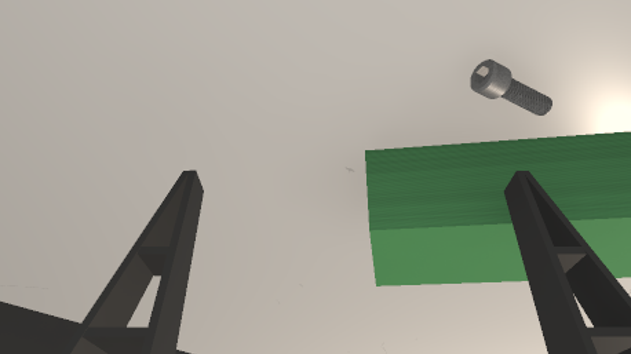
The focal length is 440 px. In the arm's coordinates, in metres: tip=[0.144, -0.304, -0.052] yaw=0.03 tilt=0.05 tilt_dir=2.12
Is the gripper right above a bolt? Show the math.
Bolt: pixel (507, 88)
Where the gripper would land: (353, 123)
Offset right in the picture: about 0.040 m
Offset up in the picture: about 0.022 m
Picture right, in the arm's axes = (cos(yaw), sin(yaw)) = (cos(0.03), sin(0.03)) = (1.000, 0.030)
Picture up, in the arm's axes = (-sin(yaw), cos(yaw)) = (-0.030, 1.000)
Move = offset right * picture right + offset up * picture up = 0.040 * (1.000, 0.030) + 0.022 * (-0.030, 1.000) = (0.039, 0.023) m
Goal = tip + move = (0.144, -0.304) + (0.039, 0.023) = (0.183, -0.281) m
Length of the move = sqrt(0.039^2 + 0.023^2) = 0.045 m
Lined up (within 0.02 m)? 0.045 >= 0.02, so no
